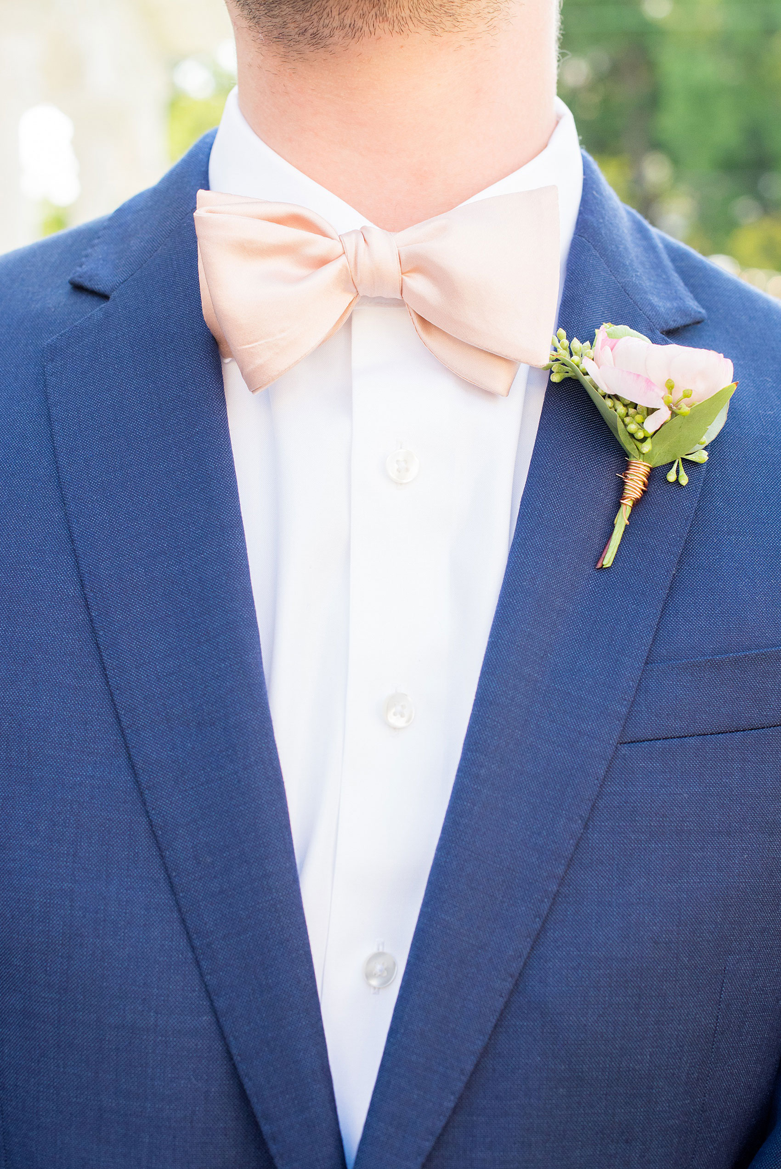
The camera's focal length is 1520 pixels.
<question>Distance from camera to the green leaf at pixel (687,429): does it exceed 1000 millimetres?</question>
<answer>no</answer>
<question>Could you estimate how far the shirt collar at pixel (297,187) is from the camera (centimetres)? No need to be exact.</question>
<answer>56 centimetres</answer>
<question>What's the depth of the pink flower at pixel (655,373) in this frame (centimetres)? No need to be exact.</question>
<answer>51 centimetres</answer>
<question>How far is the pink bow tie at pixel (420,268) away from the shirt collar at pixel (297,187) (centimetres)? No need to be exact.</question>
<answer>7 centimetres</answer>
